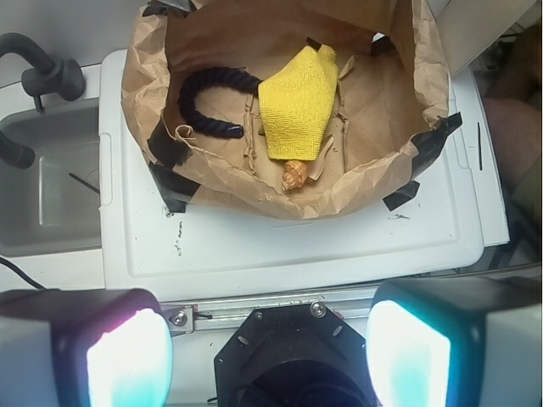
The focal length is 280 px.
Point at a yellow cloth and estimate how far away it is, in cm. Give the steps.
Pixel: (297, 97)
Endpoints: (259, 99), (333, 103)
Size in pixels = √((333 - 259)² + (103 - 99)²) = 74 px
True size ≈ 7.3 cm
Distance from the camera = focal length × true size / size in pixels = 280 × 7.3 / 74 = 27.6 cm
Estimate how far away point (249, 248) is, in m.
0.292
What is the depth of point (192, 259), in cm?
29.3
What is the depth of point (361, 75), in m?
0.299
